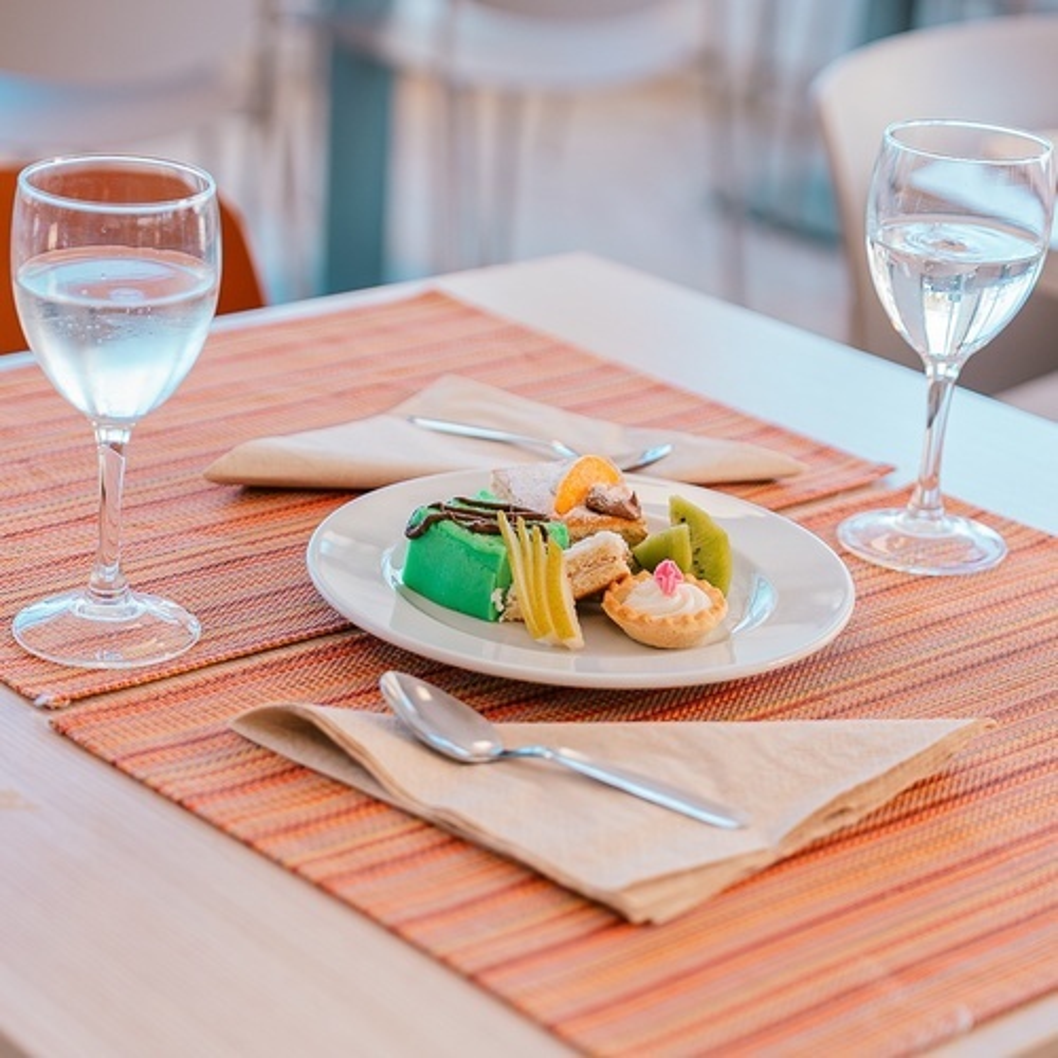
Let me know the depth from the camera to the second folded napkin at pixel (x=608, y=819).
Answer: The depth is 105.9 cm.
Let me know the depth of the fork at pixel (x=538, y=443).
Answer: The depth is 139.9 cm.
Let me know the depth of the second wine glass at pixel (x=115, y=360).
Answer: The depth is 113.5 cm.
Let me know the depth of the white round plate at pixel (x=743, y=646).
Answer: The depth is 117.5 cm.
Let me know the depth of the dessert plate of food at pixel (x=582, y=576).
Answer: The depth is 118.1 cm.
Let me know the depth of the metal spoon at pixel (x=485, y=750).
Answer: The depth is 109.3 cm.
